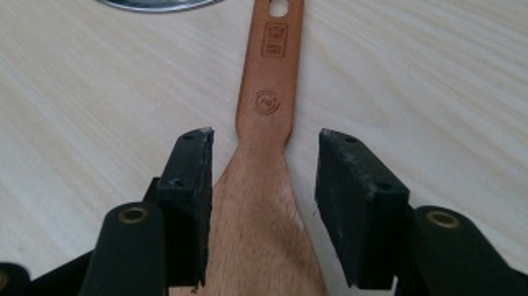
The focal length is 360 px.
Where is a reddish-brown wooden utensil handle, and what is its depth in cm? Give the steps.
Position in the image: (270, 74)
Edge pixels: (247, 56), (298, 62)
Apparent size = √((298 − 247)² + (62 − 56)²) = 51 px
True size ≈ 2.4 cm
Depth = focal length × true size ÷ apparent size = 360 × 2.4 ÷ 51 = 16.9 cm
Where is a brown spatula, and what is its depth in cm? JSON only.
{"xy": [265, 290], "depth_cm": 12.8}
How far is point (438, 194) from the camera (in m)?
0.145
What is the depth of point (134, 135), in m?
0.168
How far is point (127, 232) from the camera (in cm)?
6.2
